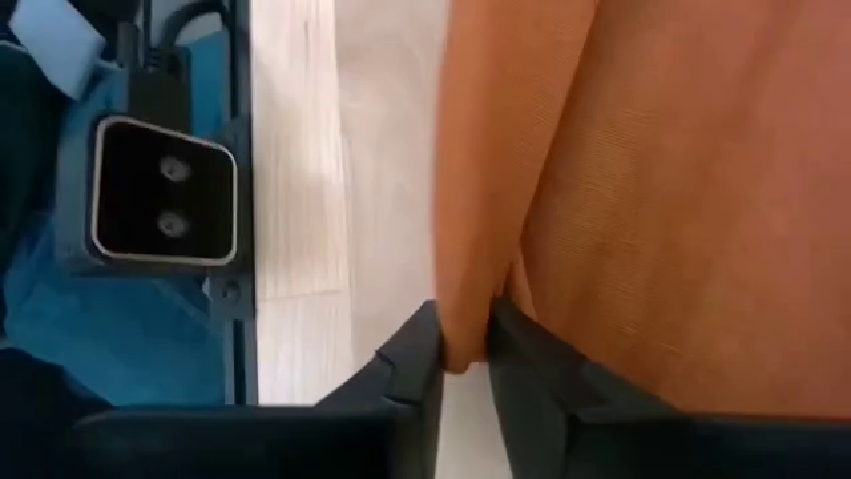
**Question:** Quick one: lateral offset from the jaws to the fabric at (642, 197)?
(A) 3.6 centimeters right
(B) 3.6 centimeters left
**Answer:** (A)

**Question:** Please report the up or down distance, in the wrist camera image, between the gripper's pointing line and the fabric at (642, 197).
(A) 3.2 centimeters up
(B) 3.2 centimeters down
**Answer:** (A)

**Question:** Give me the depth of the fabric at (642, 197).
(A) 9.3 centimeters
(B) 5.9 centimeters
(C) 23.2 centimeters
(D) 14.7 centimeters
**Answer:** (A)

